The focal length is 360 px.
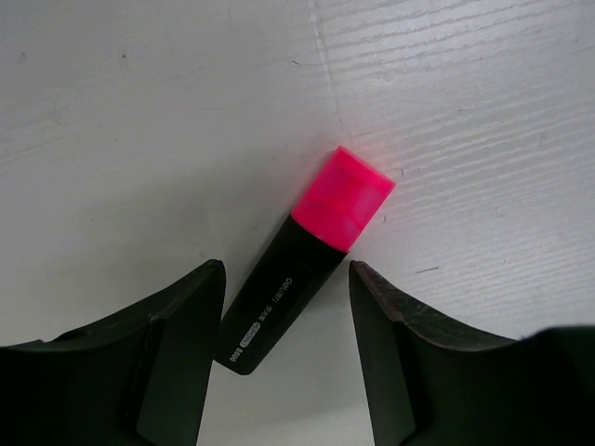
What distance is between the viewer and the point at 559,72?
13.2 cm

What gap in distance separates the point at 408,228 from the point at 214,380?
0.114 metres

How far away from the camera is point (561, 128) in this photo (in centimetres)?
13.7

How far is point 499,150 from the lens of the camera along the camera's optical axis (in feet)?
0.459

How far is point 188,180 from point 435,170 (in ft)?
0.325

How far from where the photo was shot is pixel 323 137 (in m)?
0.141

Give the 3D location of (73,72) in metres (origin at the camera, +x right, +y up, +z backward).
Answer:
(-0.087, 0.060, -0.138)

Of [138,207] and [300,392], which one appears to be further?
[300,392]

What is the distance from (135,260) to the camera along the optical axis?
0.158 m

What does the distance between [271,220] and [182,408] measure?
0.077 metres

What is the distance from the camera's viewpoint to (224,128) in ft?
0.464

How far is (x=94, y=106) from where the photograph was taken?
0.463 feet

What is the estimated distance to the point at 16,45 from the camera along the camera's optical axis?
0.137m

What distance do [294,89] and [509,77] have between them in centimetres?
8.0

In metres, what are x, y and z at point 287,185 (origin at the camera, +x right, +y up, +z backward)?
(-0.005, 0.017, -0.147)

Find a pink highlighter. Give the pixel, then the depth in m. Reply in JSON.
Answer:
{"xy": [311, 246], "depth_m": 0.137}

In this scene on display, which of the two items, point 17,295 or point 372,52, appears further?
point 17,295
